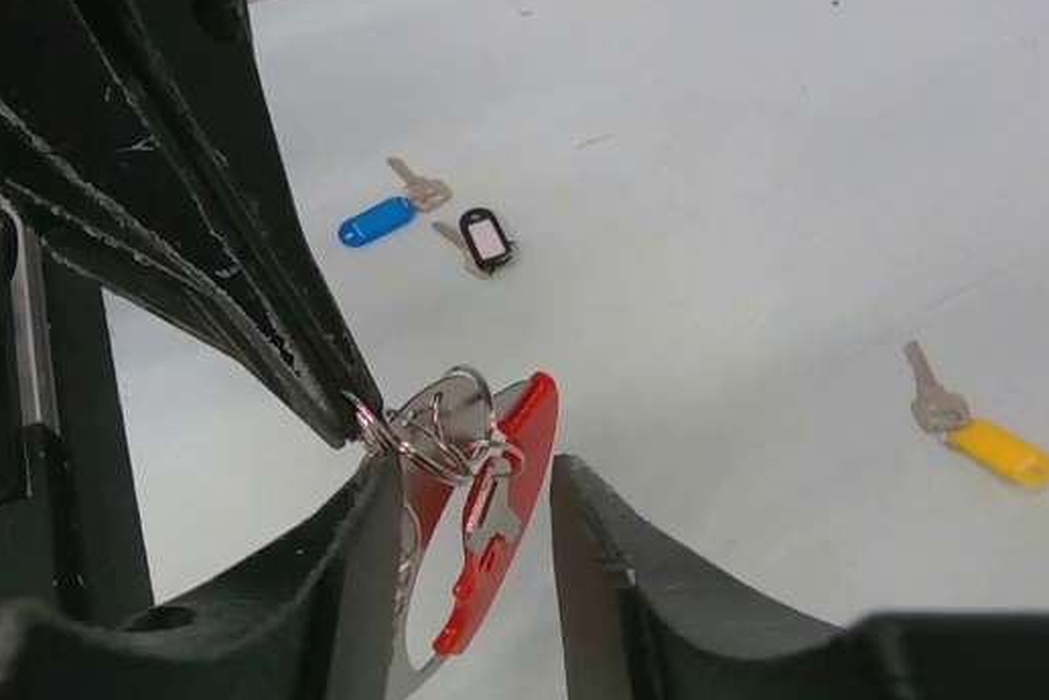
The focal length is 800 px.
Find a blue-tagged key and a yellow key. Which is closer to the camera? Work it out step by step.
Blue-tagged key: at (394, 214), depth ≈ 47.1 cm
Yellow key: at (1011, 457), depth ≈ 35.9 cm
Depths: 35.9 < 47.1
Closer: yellow key
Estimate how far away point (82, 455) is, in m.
0.41
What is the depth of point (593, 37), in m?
0.55
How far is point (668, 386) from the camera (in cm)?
40.5
